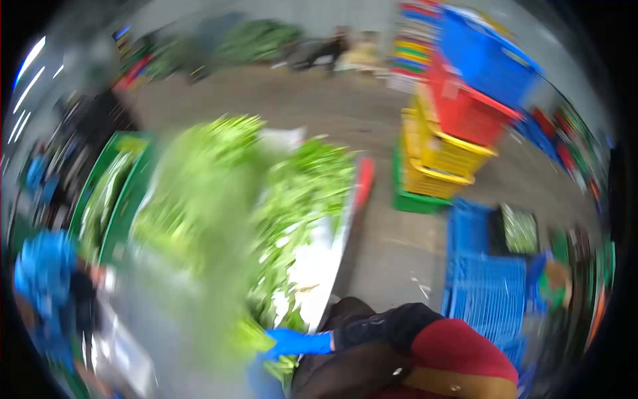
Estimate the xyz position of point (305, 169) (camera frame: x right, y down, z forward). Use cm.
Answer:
(-2.3, -9.3, 74.2)

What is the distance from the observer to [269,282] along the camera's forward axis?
0.57 metres

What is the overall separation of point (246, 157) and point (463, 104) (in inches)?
33.68

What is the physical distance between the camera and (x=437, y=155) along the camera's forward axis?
0.96 m

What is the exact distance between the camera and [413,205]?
1.40 m

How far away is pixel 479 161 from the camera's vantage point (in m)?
0.88

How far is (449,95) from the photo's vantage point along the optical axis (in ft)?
2.08

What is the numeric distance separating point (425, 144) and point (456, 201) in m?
0.56

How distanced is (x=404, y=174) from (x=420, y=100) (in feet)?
1.72

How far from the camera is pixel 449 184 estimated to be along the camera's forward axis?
1.12 meters

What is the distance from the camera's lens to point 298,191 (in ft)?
2.37

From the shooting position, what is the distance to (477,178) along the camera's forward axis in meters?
0.96

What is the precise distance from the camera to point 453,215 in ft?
4.06

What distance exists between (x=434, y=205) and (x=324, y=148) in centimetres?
102.4

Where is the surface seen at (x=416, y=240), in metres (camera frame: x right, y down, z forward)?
(0.780, 0.341, 1.362)

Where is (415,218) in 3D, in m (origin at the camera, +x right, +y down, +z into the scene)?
(0.814, 0.180, 1.453)
